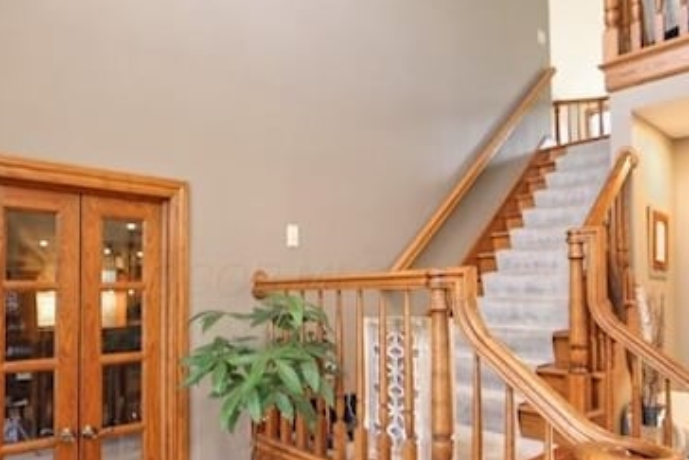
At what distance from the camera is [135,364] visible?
2366mm

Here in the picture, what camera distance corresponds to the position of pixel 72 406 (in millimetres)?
2130

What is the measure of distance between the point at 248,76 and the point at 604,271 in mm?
2117

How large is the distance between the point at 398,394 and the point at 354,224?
149 centimetres

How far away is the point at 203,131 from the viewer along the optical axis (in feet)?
8.78

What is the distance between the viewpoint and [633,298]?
10.1 feet

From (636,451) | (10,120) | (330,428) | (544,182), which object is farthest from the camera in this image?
(544,182)

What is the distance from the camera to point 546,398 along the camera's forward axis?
1548mm

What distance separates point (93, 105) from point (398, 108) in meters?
2.19

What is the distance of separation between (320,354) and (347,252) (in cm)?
121

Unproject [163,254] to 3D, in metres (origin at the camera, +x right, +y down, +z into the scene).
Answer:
(-0.92, 0.13, 2.50)

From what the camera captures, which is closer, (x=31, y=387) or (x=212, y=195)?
(x=31, y=387)

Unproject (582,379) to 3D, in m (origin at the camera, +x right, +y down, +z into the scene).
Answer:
(1.16, 0.76, 2.74)

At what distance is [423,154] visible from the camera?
3.99 meters

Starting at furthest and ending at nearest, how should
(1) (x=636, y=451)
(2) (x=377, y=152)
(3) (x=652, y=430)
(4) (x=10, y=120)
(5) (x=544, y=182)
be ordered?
1. (5) (x=544, y=182)
2. (2) (x=377, y=152)
3. (3) (x=652, y=430)
4. (4) (x=10, y=120)
5. (1) (x=636, y=451)

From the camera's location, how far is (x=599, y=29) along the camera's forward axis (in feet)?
25.5

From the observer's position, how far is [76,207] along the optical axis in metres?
2.24

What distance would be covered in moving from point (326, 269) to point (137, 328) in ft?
3.98

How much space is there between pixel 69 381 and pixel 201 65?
67.7 inches

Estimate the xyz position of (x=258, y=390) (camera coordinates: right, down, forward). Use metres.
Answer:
(-0.36, 0.65, 2.02)

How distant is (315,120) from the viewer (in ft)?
10.7

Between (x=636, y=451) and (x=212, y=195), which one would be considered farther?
(x=212, y=195)

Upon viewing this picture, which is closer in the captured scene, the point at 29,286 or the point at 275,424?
the point at 29,286
